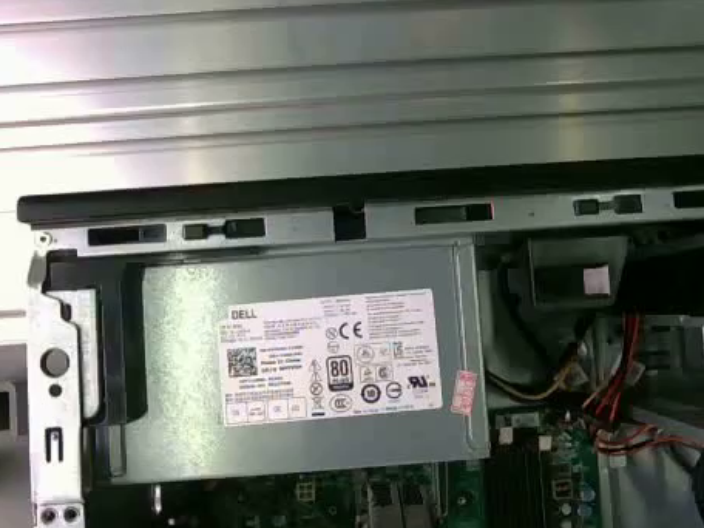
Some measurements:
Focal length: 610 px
I'm curious how long the grey power-supply box at column 311, row 360 is.
1. 6.3 cm
2. 11.8 cm
2
How wide is the grey power-supply box at column 311, row 360 from the gripper's point of view?
1. 5.5 cm
2. 7.7 cm
3. 3.9 cm
2
How far back from the lens is the grey power-supply box at column 311, row 360?
1. 21.6 cm
2. 10.6 cm
1
